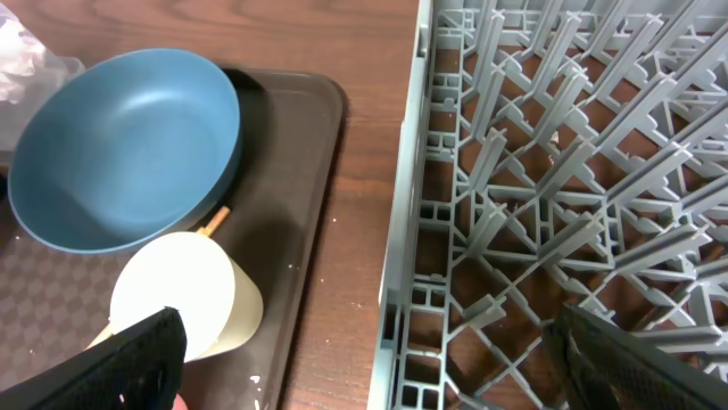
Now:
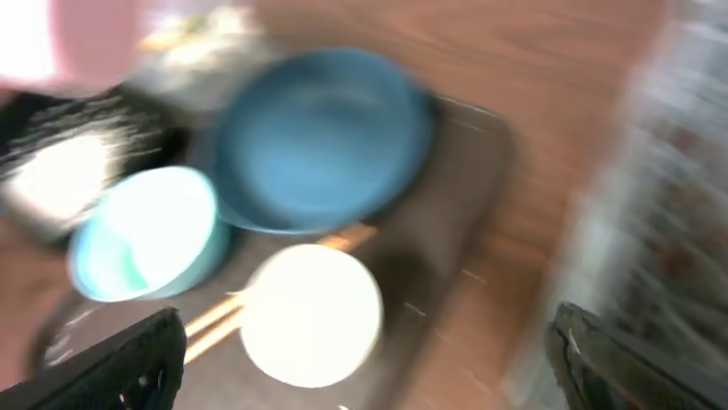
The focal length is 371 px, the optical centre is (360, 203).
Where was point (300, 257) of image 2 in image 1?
[151, 254]
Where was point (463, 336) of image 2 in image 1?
[338, 273]
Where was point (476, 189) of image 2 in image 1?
[313, 145]
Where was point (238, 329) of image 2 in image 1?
hidden
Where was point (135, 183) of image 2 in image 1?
out of view
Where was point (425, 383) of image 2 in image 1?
[319, 325]
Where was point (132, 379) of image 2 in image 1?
on the gripper
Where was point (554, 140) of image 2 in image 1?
[367, 85]
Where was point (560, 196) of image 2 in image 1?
[383, 130]
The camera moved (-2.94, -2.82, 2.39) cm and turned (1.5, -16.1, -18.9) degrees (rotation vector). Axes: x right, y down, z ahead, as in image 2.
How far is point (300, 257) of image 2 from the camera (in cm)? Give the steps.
Same point in image 1: (151, 254)
Lens distortion: small
With the camera's turn undone = (151, 254) rotated by (-1.5, 16.1, 18.9) degrees = (265, 211)
Disparity in y = 211 - 257 = -46 px
Pixels from centre = 211 - 203 = 8 px
Depth = (focal length * move down - pixels from centre * move ahead) / disparity = (371 * (-2.82) - 8 * 2.39) / (-46) = (-1046.22 - 19.12) / (-46) = -1065.34 / (-46) = 23.2 cm
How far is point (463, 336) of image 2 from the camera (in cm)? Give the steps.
Same point in image 1: (338, 273)
Lens distortion: small
With the camera's turn undone = (338, 273) rotated by (-1.5, 16.1, 18.9) degrees = (418, 290)
Disparity in y = 290 - 336 = -46 px
Pixels from centre = 290 - 203 = 87 px
Depth = (focal length * move down - pixels from centre * move ahead) / disparity = (371 * (-2.82) - 87 * 2.39) / (-46) = (-1046.22 - 207.93) / (-46) = -1254.15 / (-46) = 27.3 cm
